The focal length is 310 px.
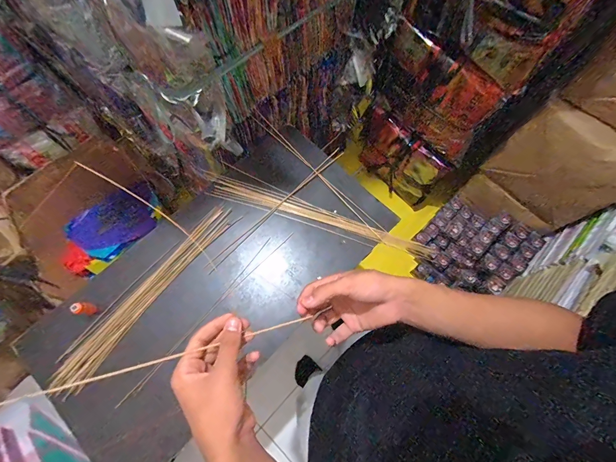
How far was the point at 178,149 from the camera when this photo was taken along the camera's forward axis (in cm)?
95.8

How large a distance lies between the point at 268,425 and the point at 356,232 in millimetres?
592

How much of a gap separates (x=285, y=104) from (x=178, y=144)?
35.4 centimetres

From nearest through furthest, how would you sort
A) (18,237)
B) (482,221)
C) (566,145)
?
(566,145) → (18,237) → (482,221)

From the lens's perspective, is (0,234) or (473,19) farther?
(0,234)

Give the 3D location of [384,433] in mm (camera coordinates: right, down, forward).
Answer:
(103, 271, 410)

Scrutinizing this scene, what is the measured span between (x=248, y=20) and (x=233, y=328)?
65.9 centimetres

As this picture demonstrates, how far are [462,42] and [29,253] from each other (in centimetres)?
155.7

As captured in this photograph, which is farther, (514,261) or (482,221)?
(482,221)

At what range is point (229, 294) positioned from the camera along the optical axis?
0.69 m

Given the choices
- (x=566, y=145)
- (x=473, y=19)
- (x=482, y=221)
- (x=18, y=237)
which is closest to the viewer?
(x=473, y=19)

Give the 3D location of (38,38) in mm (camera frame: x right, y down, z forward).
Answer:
(-938, -668, 1066)

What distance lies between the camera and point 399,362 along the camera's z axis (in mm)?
446

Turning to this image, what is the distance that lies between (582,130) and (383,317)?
0.98 m

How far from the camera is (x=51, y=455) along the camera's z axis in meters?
0.80

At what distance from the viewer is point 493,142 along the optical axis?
1074mm

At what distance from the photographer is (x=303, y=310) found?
1.273ft

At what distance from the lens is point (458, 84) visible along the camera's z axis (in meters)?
0.94

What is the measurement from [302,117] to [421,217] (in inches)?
33.51

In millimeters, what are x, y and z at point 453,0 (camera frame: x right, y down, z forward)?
(363, -575, 763)

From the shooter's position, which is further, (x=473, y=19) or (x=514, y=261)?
(x=514, y=261)

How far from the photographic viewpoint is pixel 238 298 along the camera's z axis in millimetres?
686

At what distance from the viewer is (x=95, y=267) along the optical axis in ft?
4.00
